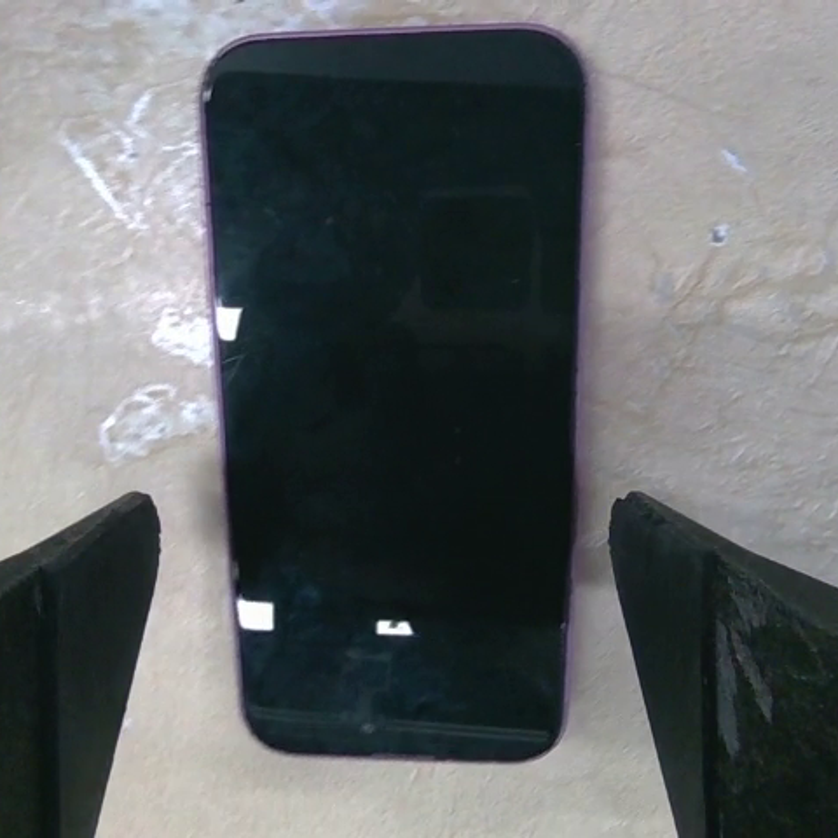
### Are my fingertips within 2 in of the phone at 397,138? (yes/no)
no

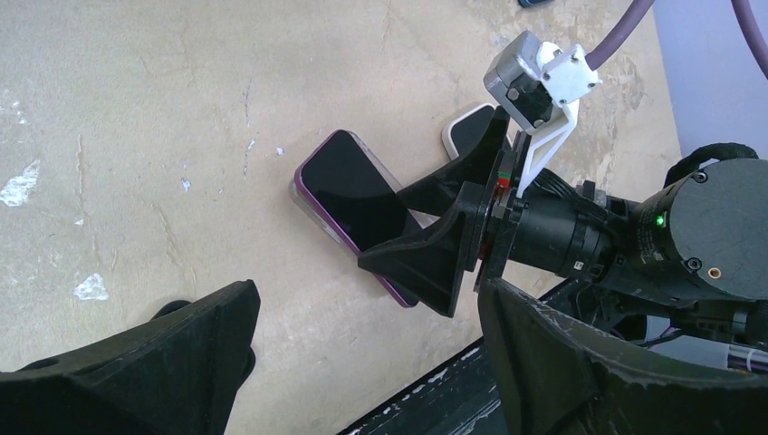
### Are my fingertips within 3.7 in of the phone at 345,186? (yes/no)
no

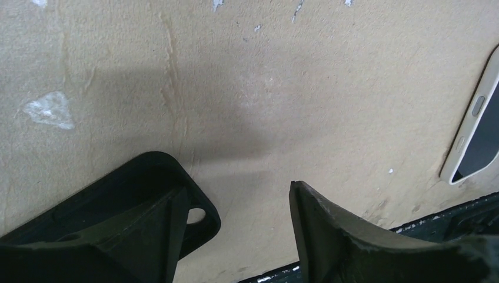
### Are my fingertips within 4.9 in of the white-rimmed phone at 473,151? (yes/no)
no

